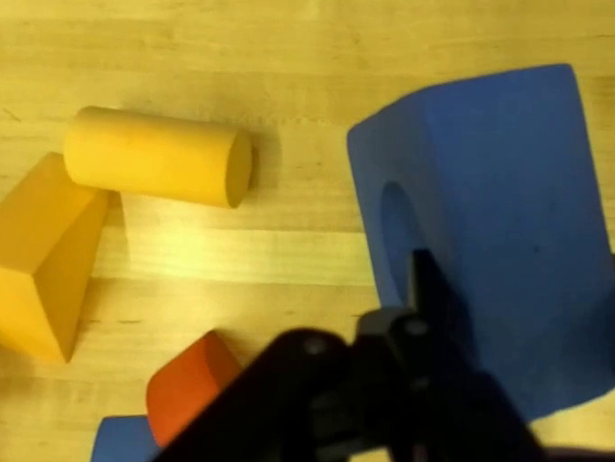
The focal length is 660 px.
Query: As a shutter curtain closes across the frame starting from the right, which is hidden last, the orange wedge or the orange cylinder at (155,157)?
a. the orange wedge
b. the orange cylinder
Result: a.
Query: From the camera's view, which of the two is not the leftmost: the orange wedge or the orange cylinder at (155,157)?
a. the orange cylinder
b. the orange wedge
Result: a.
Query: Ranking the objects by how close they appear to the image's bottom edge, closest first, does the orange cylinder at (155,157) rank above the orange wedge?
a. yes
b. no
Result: b.
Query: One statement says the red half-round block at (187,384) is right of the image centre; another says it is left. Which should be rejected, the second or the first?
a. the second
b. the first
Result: b.
